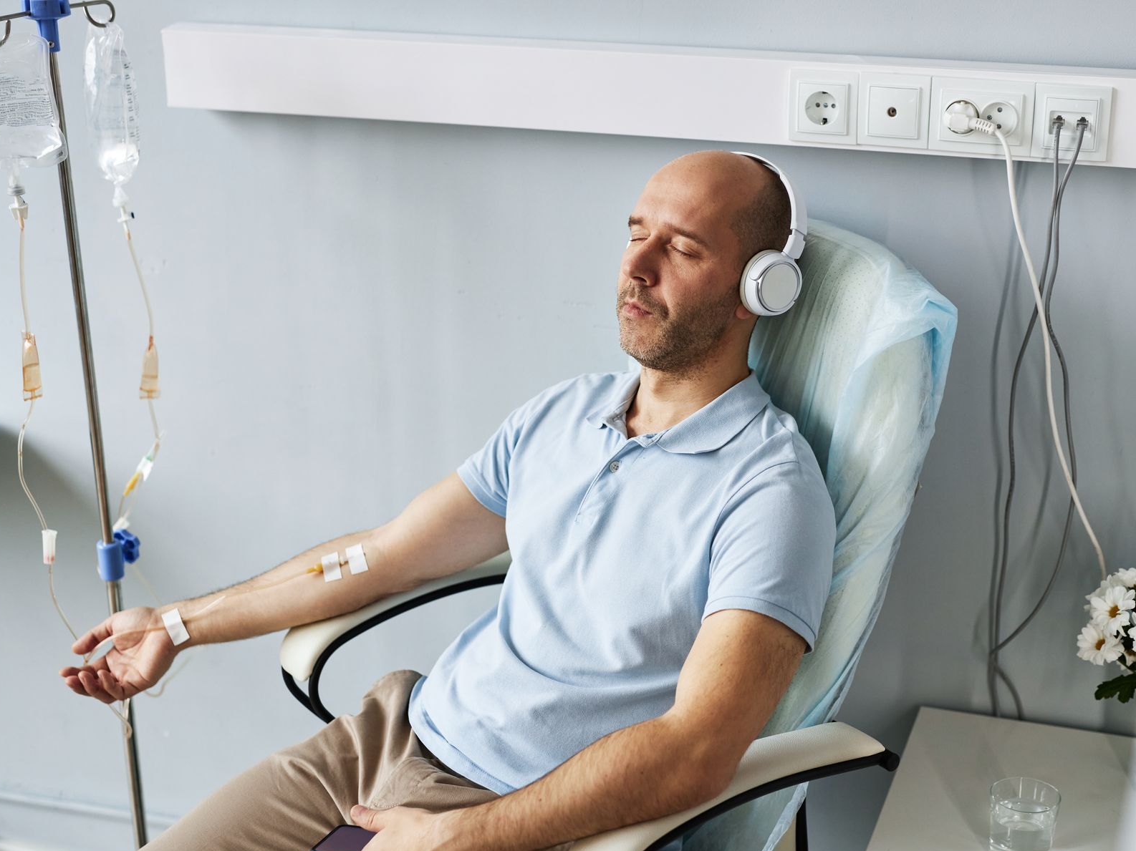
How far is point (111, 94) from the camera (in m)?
1.501
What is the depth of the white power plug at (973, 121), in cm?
144.1
